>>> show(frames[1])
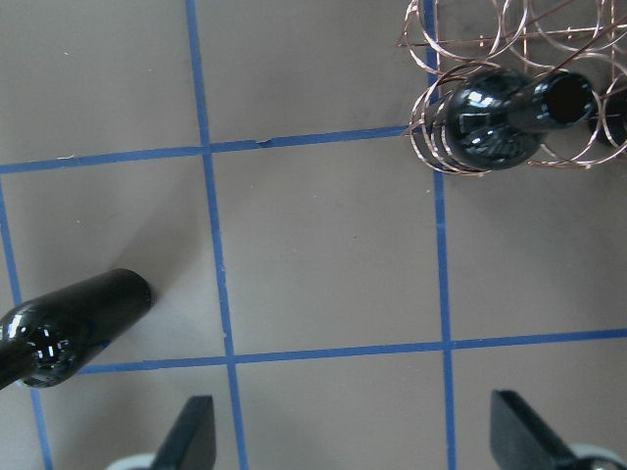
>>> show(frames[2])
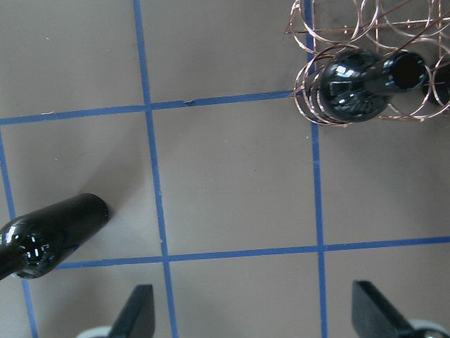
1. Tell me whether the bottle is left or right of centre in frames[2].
left
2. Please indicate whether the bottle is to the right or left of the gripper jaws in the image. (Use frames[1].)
left
